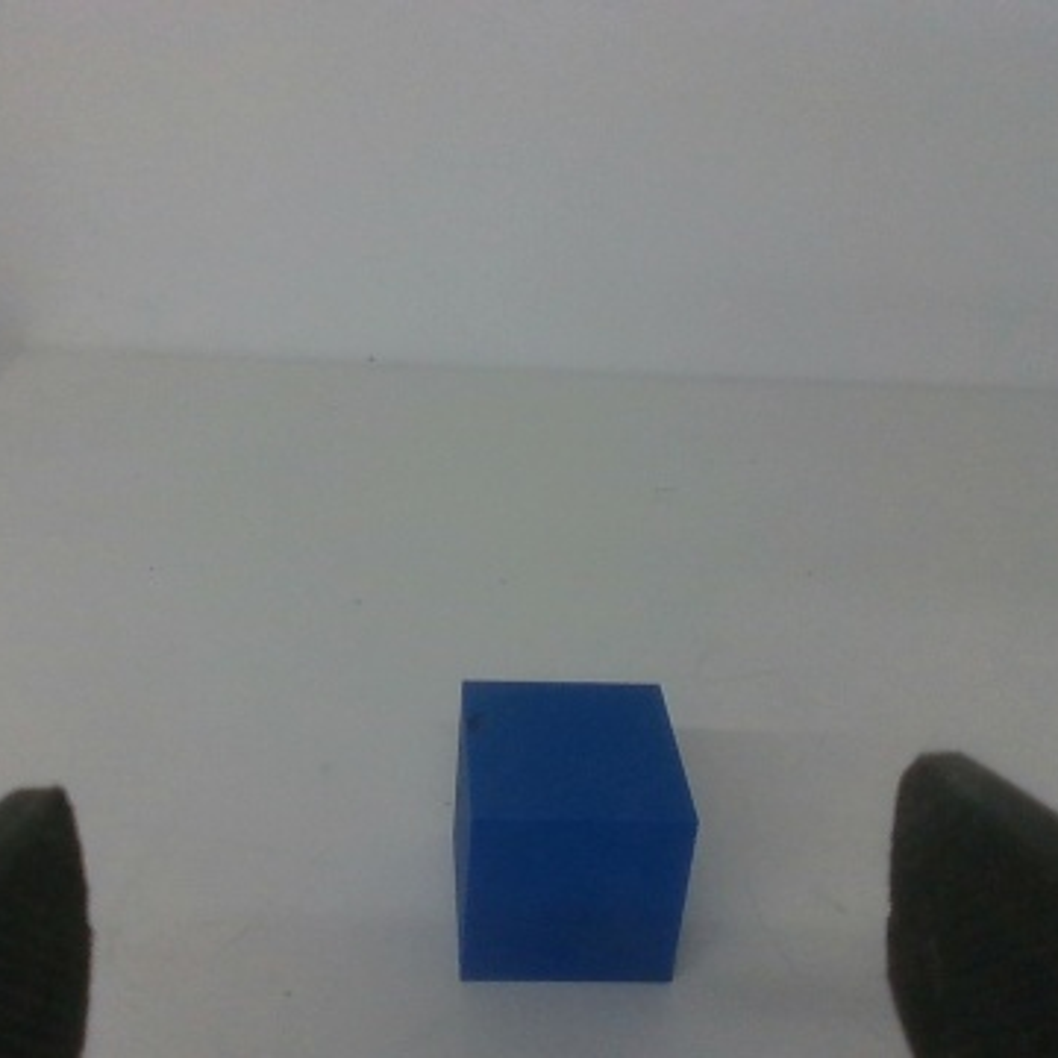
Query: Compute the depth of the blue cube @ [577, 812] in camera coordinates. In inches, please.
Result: About 11.3 inches from the camera.
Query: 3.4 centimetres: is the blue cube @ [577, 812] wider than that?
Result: Yep.
